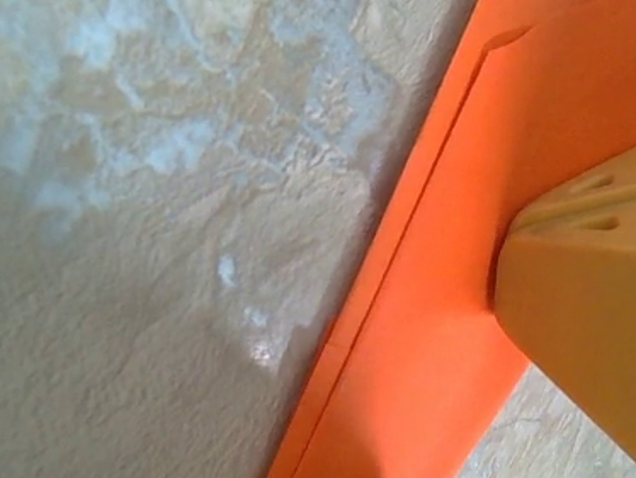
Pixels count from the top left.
> Depth of the surface at (143, 291) from the viewer?
[A] 4 cm
[B] 3 cm
[C] 2 cm
[D] 6 cm
[D]
> Estimate the true distance between the surface at (425, 424) and the surface at (225, 167).
[A] 11 cm
[B] 23 cm
[C] 5 cm
[C]
> How far does the surface at (405, 169) sit from the surface at (550, 358)?
[A] 3 cm
[B] 1 cm
[C] 2 cm
[A]
